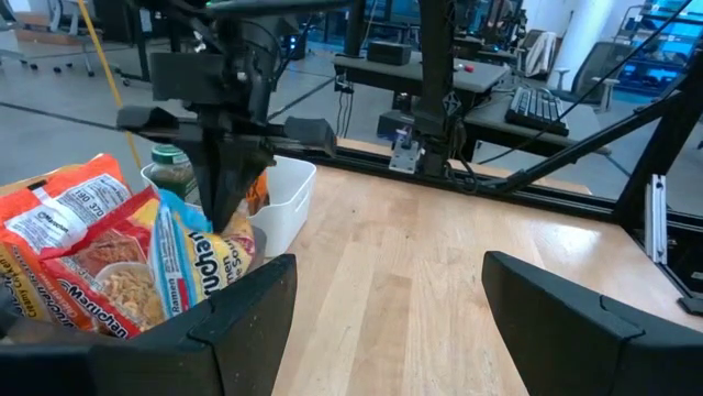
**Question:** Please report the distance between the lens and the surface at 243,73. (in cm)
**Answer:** Roughly 27.2 cm

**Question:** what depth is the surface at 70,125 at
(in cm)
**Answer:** Roughly 275.8 cm

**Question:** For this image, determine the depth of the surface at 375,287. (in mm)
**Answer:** Roughly 422 mm

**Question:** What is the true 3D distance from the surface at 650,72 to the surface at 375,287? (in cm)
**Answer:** Roughly 549.3 cm

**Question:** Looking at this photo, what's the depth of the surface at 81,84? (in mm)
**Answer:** Roughly 3661 mm

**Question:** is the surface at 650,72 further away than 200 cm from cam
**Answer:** Yes

